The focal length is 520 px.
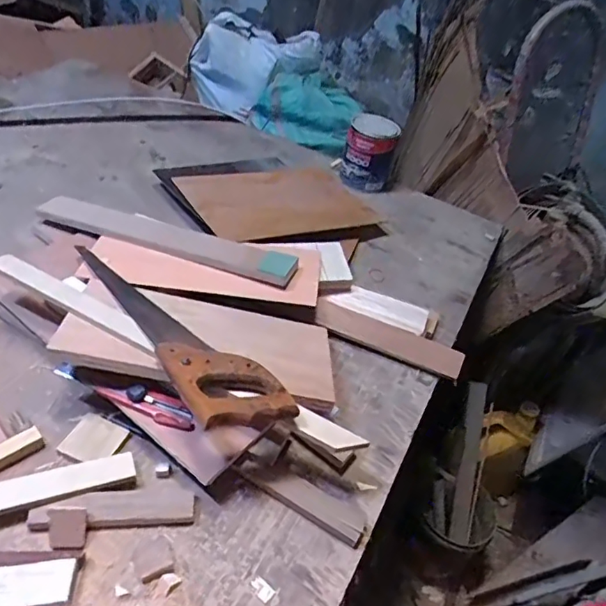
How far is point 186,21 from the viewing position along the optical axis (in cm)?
213.2

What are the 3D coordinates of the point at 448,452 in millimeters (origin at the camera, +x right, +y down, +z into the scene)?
(338, 347, 1201)

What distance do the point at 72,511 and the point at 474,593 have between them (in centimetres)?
98.3

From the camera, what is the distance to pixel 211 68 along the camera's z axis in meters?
1.54

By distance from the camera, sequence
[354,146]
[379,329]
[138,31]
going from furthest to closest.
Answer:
1. [138,31]
2. [354,146]
3. [379,329]

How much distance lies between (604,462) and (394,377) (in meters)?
0.69

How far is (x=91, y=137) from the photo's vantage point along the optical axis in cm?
109.3

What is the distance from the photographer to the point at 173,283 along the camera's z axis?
0.76m

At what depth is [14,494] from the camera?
547 mm

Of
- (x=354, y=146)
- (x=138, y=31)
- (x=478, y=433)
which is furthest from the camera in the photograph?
(x=138, y=31)

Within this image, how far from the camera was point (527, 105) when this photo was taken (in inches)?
67.20

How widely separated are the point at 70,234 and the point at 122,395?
358 mm

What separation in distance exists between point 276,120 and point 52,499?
107.5 centimetres

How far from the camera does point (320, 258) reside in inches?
33.30

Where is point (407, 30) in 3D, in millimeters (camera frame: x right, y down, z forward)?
(351, -916, 1740)

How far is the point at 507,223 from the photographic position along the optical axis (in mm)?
1098

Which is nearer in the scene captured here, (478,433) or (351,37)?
(478,433)

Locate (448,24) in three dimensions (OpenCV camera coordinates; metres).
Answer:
(0.379, -0.725, 1.342)

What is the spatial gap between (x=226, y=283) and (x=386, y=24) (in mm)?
1420

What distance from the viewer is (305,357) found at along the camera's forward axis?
70.2cm

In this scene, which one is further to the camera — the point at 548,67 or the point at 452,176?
the point at 548,67

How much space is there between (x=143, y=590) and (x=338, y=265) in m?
0.53

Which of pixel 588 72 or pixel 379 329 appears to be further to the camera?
pixel 588 72
